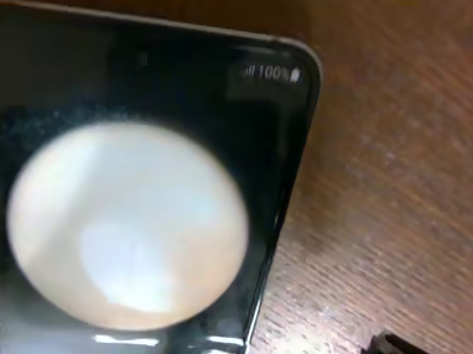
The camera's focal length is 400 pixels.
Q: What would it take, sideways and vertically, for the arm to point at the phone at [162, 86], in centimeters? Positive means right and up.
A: [-0.4, 5.9]
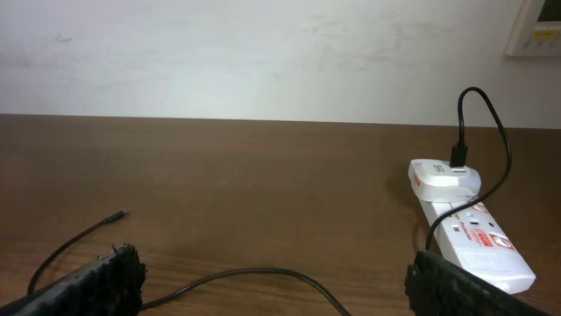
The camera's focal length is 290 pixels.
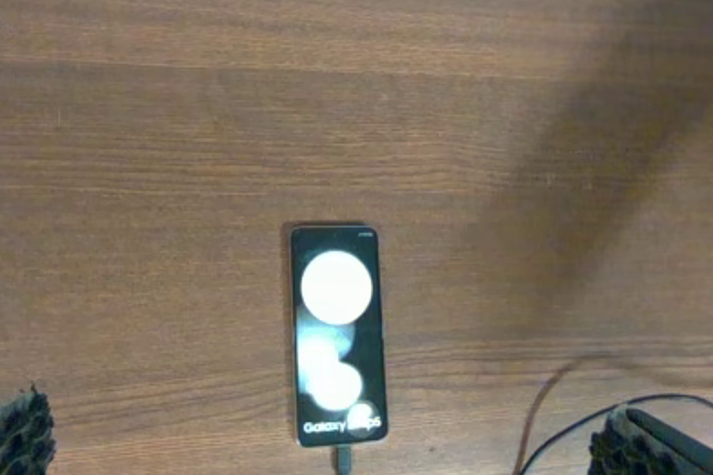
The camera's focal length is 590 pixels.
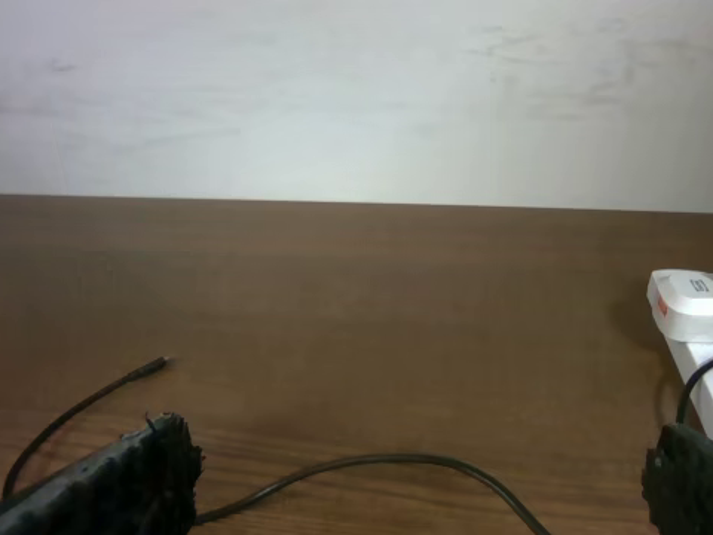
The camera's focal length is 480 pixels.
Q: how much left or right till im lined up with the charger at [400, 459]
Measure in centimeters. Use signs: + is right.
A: -1.7
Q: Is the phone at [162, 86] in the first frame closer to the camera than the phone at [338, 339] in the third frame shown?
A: yes
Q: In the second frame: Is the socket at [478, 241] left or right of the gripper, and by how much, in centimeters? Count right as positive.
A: 19.9
